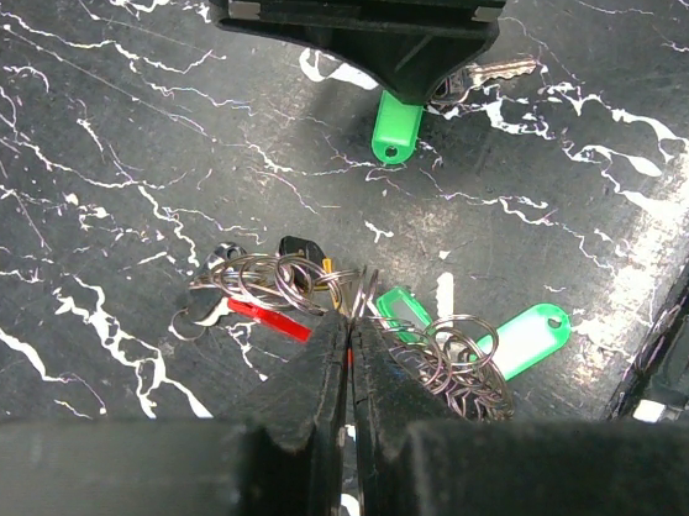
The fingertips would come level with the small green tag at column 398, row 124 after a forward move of one hundred thirty-four millimetres.
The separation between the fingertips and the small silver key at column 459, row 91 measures one hundred sixty-three millimetres.
